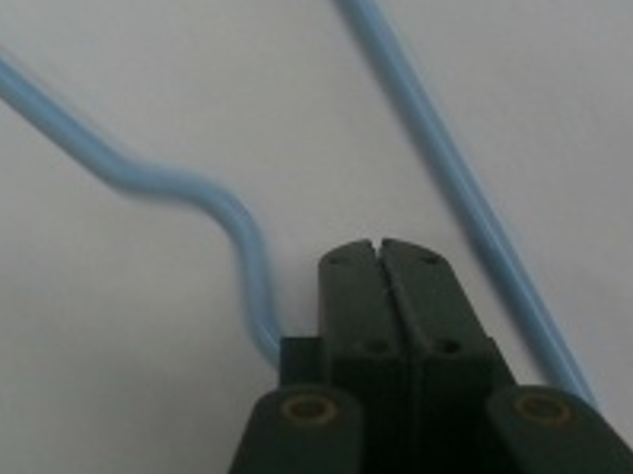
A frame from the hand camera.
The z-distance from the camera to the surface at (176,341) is 0.116m.
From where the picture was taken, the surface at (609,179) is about 0.119m away.
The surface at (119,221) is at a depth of 0.120m.
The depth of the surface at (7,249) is 0.119m.
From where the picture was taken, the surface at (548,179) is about 0.119m away.
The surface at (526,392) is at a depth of 0.069m.
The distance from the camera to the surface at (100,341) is 0.116m.
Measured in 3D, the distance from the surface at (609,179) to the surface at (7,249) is 0.104m.
